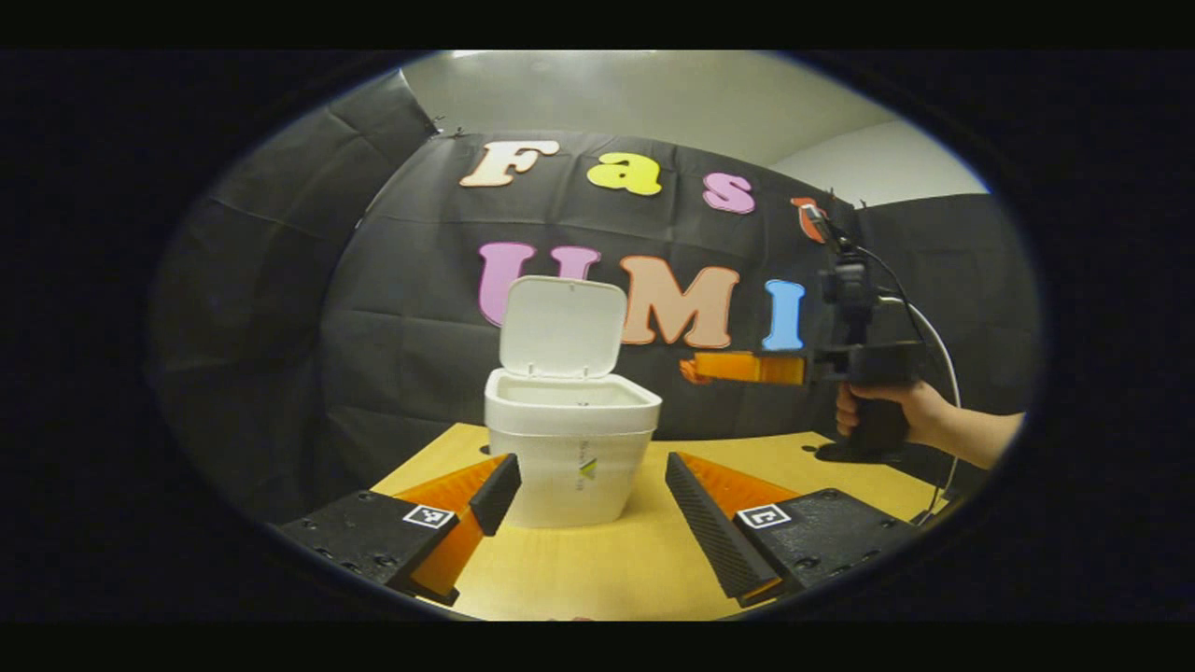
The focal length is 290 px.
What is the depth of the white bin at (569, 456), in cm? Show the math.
Physical span ~ 20.4 cm
Edge pixels: (484, 400), (661, 405)
Span in the image = sqrt((661 - 484)**2 + (405 - 400)**2) = 177 px
Distance = focal length * physical span / span in the image = 290 * 20.4 / 177 = 33.4 cm
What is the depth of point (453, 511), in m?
0.078
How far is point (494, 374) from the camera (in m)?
0.416
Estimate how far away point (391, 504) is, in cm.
6.6
